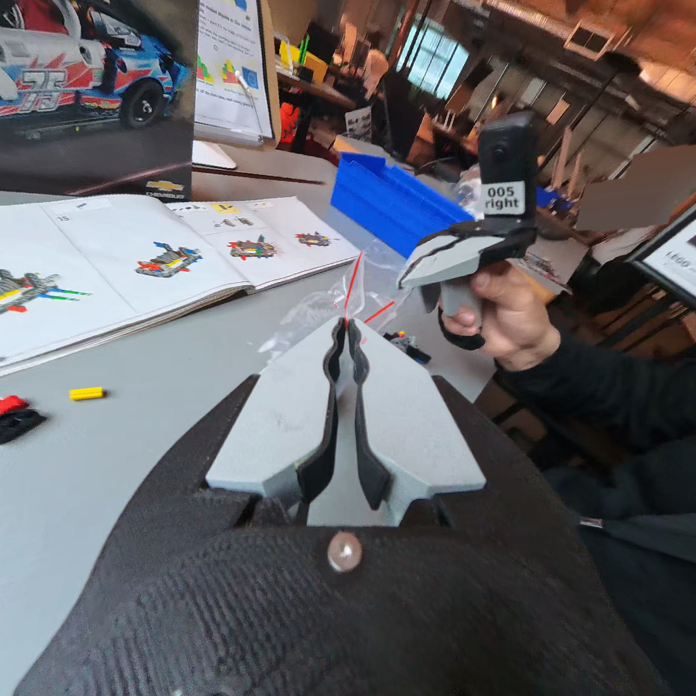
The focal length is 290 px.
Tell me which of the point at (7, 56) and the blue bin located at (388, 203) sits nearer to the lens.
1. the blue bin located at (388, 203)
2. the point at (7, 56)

2

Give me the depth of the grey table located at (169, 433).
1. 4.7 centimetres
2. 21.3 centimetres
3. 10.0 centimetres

2

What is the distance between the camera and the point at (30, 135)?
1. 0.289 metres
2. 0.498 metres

1

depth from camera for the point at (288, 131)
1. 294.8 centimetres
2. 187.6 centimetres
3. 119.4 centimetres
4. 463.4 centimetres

2

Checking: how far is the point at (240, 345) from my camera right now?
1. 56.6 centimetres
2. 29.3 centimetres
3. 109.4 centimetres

2

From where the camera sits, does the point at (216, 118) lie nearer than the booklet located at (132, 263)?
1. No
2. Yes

1

